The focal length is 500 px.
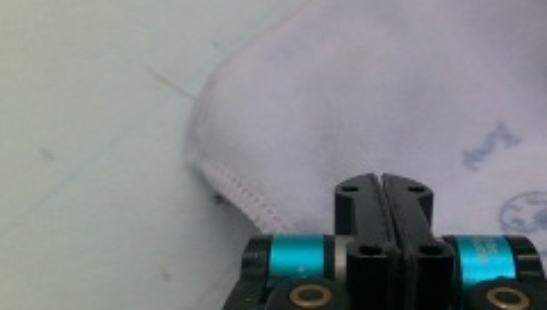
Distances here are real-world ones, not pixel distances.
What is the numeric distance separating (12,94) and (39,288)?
2.66 inches

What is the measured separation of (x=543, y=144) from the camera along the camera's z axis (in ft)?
0.478

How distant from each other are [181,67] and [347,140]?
6.6cm

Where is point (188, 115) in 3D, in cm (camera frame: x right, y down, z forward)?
(-2.7, -1.2, 16.3)

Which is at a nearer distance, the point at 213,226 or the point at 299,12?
the point at 213,226

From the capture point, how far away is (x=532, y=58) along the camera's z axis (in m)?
0.160

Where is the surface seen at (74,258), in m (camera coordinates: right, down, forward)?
(-0.056, 0.030, 0.145)

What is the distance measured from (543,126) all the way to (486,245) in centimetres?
9.1

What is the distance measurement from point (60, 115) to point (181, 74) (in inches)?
1.58

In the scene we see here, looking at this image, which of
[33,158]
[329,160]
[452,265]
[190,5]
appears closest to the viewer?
[452,265]

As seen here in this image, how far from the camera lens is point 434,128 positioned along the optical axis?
0.147 meters

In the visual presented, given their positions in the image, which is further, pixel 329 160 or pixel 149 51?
pixel 149 51

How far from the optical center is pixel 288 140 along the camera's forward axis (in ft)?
0.456

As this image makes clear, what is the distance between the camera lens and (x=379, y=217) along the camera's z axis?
0.288ft

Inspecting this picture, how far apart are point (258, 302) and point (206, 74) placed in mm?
106

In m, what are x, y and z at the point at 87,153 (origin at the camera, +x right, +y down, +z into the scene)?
(-0.057, 0.000, 0.160)

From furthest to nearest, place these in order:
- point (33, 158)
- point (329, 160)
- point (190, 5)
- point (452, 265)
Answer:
point (190, 5)
point (33, 158)
point (329, 160)
point (452, 265)

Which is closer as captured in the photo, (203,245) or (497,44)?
(203,245)

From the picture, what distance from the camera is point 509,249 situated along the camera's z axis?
78 millimetres

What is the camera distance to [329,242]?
0.278ft

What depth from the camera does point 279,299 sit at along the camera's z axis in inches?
2.79

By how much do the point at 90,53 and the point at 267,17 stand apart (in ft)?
0.202

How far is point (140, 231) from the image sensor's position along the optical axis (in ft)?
0.482
